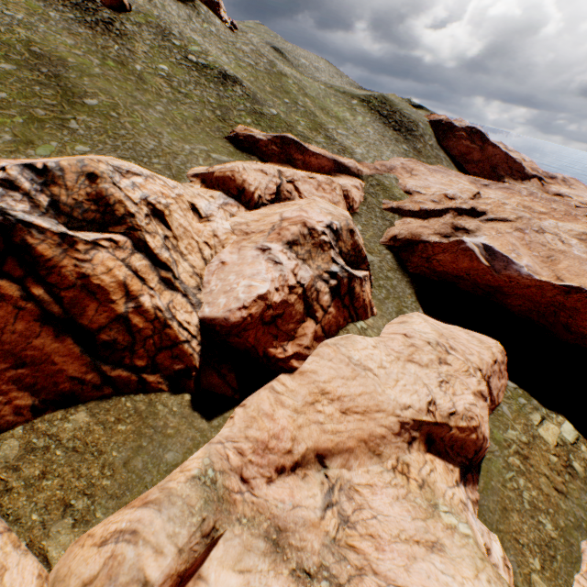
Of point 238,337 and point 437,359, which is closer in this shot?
point 238,337

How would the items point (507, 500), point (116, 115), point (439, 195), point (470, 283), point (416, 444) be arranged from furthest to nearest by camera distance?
point (439, 195)
point (470, 283)
point (116, 115)
point (507, 500)
point (416, 444)

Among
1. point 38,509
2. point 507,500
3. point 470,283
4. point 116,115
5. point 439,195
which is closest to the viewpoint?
point 38,509

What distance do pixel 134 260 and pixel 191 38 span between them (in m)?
45.3

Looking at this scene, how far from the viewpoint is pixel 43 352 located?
42.1ft

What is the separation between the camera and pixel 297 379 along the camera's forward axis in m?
17.5

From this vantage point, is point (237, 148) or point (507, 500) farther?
point (237, 148)

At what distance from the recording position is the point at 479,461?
19.1 meters

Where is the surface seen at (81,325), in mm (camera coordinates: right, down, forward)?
(-9721, 1449, 13438)

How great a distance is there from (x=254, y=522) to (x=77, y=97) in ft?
118

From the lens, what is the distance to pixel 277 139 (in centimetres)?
3509

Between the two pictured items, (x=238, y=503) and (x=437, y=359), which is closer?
(x=238, y=503)

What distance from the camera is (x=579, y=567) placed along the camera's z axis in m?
17.8

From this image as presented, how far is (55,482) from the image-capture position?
1190 centimetres

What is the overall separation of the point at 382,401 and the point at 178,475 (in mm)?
11499

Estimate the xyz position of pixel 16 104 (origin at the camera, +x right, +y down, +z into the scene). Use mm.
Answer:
(-22451, -15377, 23828)

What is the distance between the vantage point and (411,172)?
47.0 meters

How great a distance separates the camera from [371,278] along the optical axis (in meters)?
25.7

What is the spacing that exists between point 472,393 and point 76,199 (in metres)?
25.8

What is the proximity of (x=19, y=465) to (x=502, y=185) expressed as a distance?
6765 centimetres

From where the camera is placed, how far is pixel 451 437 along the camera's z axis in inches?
676

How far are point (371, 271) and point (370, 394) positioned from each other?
49.4 ft

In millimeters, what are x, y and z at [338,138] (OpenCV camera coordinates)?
(7048, -24134, 45562)
